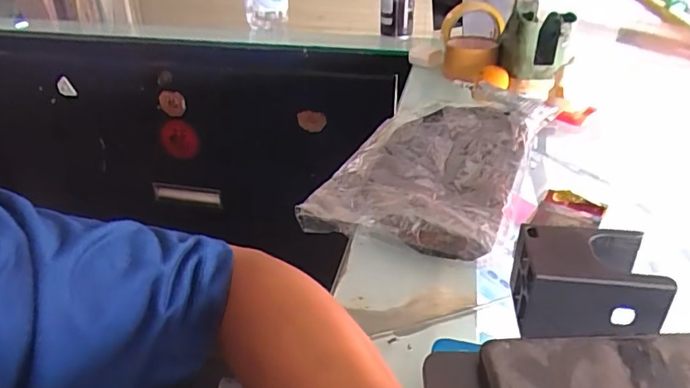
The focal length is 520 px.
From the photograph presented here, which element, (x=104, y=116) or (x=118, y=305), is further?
(x=104, y=116)

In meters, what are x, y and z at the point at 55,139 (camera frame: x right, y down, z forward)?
(-0.616, -0.115, 1.102)

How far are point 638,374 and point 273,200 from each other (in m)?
0.908

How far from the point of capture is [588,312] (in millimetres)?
315

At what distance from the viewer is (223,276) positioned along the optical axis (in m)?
0.317

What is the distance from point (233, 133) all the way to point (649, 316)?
90.6 cm

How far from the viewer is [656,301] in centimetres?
30.3

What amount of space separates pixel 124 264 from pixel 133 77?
35.35 inches

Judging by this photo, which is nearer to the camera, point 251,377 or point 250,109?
point 251,377

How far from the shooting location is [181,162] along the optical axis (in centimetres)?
111.9

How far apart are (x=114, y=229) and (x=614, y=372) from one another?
28.4 centimetres

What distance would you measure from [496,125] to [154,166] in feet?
2.629

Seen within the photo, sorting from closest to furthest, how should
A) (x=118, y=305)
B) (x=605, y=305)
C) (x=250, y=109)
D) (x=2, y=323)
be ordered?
(x=2, y=323)
(x=118, y=305)
(x=605, y=305)
(x=250, y=109)

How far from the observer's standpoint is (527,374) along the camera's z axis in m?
0.263

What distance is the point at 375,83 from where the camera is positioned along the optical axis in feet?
3.078

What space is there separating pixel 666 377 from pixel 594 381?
3.7 cm

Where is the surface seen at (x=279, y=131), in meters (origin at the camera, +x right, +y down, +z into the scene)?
(-0.134, -0.128, 1.057)

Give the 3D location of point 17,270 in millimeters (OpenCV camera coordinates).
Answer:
(-160, 37, 252)

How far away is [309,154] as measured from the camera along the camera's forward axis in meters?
1.071

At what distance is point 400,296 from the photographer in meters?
0.374

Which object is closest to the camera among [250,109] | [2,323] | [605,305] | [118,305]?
[2,323]

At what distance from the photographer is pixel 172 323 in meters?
0.299
